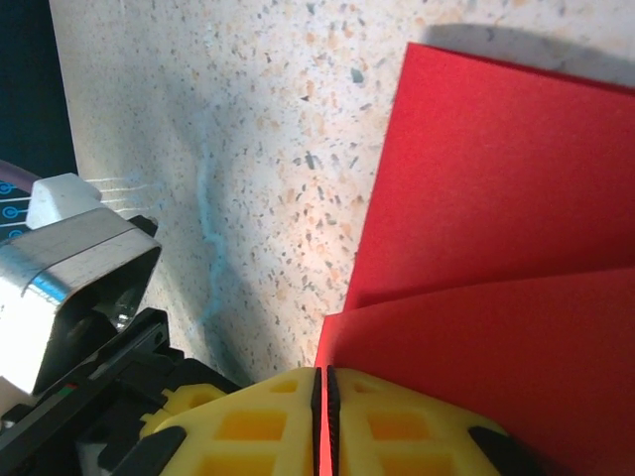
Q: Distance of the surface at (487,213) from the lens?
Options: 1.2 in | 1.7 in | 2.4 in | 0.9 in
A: 2.4 in
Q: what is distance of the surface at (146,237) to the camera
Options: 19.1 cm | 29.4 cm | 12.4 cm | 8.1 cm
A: 12.4 cm
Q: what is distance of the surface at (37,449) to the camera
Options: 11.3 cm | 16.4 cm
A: 11.3 cm
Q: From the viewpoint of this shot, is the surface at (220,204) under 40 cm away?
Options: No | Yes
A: Yes
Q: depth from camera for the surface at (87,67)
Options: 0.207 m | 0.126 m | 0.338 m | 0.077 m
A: 0.338 m
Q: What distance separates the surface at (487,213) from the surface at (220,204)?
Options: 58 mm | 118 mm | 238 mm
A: 118 mm
